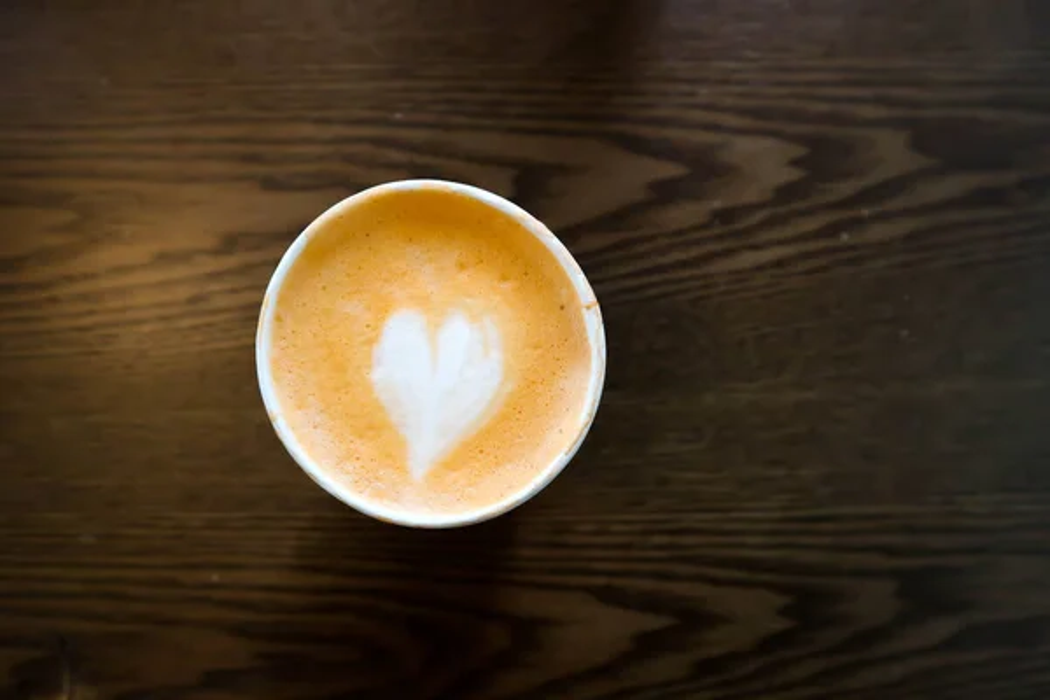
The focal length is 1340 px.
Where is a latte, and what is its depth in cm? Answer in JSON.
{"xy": [429, 352], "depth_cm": 34.3}
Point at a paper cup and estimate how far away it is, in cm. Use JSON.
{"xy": [403, 513], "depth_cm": 33.3}
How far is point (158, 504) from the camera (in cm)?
36.7
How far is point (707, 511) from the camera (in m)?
0.368
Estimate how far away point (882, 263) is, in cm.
37.1
